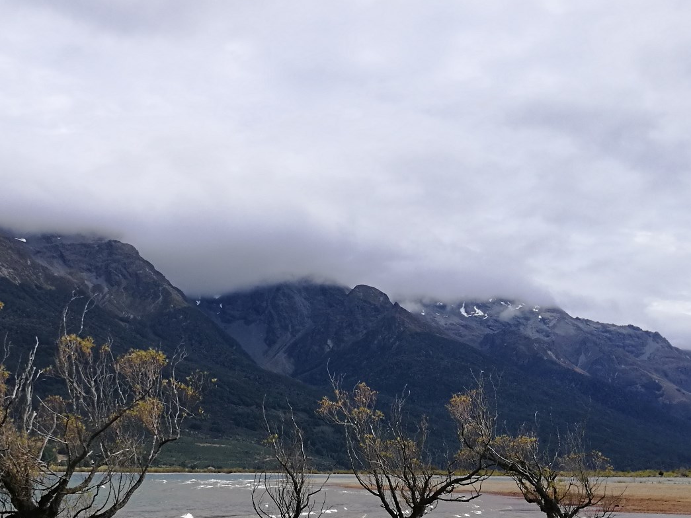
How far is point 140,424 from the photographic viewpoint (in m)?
28.7

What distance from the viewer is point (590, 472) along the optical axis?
52107 millimetres

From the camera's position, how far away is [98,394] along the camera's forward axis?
25.6 metres

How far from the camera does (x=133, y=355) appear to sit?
24.1m

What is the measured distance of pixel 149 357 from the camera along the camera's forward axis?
24.1m

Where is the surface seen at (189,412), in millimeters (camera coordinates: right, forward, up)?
(-5206, 25475, -5147)

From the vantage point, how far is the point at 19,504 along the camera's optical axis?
21426mm

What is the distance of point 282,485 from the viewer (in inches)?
1180

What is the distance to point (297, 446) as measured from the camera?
101 feet

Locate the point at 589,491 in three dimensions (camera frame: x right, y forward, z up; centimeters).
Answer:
(1225, 4060, -1196)

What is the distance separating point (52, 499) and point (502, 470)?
2335cm

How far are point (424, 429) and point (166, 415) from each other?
49.0 feet

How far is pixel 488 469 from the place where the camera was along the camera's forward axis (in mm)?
39828

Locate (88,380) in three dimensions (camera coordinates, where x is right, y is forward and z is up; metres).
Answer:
(-8.43, 24.80, -4.01)
